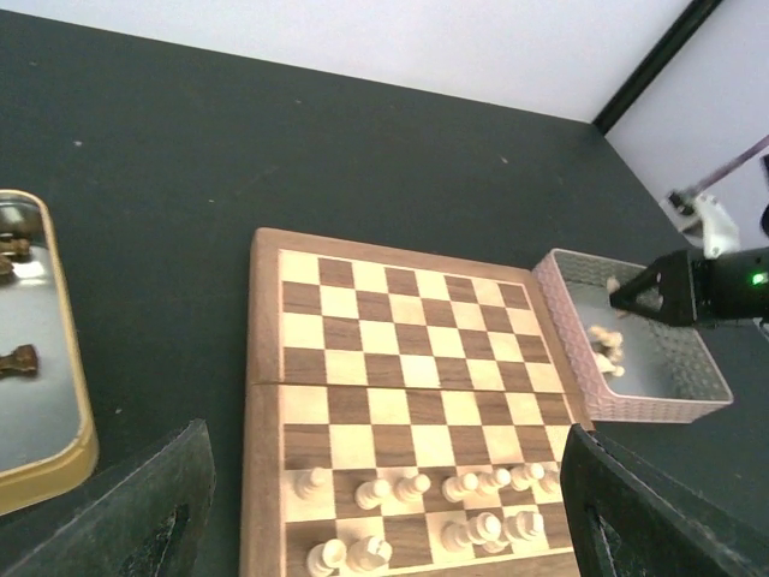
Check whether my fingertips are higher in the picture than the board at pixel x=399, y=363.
No.

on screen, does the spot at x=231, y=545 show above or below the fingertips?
Below.

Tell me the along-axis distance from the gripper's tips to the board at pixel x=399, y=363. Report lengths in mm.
235 millimeters.

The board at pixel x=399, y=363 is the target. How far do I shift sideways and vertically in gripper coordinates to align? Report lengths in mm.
Right: 6 millimeters and down: 138 millimeters.

